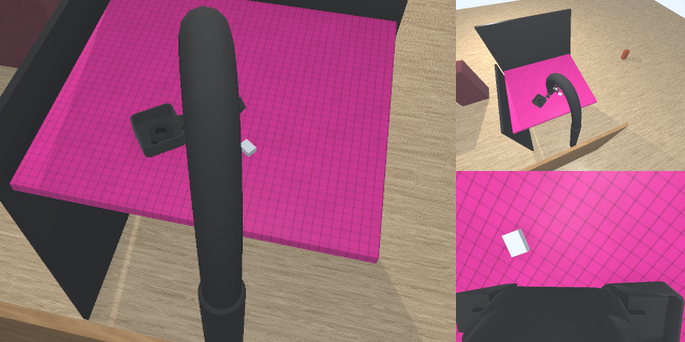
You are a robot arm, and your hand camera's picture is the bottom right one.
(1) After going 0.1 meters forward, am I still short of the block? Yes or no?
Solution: No
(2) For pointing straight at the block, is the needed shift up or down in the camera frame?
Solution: Up
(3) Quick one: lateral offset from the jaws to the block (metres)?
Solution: Left 0.068 meters
